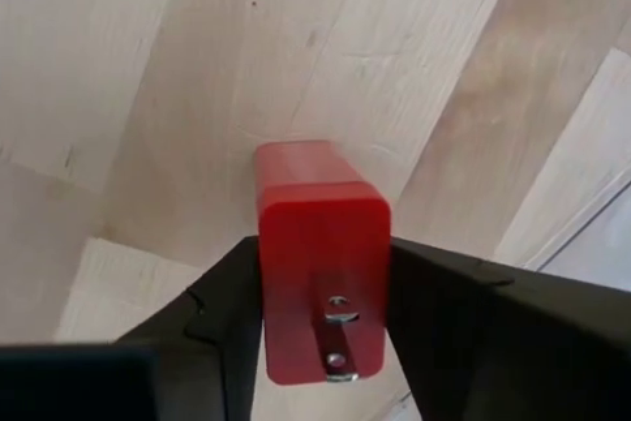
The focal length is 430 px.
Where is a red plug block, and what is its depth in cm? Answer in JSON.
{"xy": [321, 210], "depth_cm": 8.8}
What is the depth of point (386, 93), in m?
0.137
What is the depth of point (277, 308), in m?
0.093
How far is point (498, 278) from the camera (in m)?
0.068
